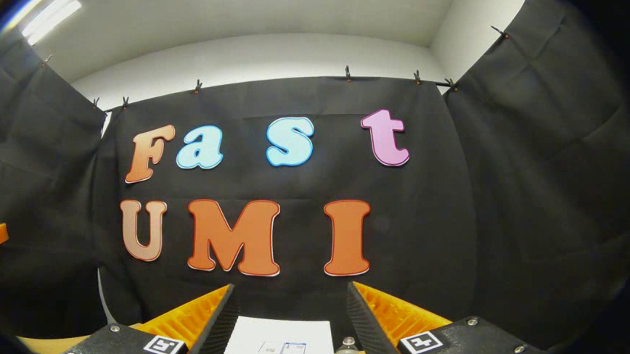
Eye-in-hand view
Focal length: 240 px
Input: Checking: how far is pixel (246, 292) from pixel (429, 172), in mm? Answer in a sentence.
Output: The distance of pixel (246, 292) from pixel (429, 172) is about 863 millimetres.
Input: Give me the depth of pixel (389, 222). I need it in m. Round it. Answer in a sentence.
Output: From the lens, pixel (389, 222) is about 0.79 metres away.
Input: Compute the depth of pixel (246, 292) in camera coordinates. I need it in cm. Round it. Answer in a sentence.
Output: Along the camera's viewing axis, pixel (246, 292) is 69 centimetres out.
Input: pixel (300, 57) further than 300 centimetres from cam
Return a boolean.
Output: False
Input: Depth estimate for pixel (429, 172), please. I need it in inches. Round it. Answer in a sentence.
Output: The range from the camera to pixel (429, 172) is 33 inches.
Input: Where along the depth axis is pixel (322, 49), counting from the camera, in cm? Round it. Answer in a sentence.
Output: Measured from the camera, pixel (322, 49) is 174 centimetres away.
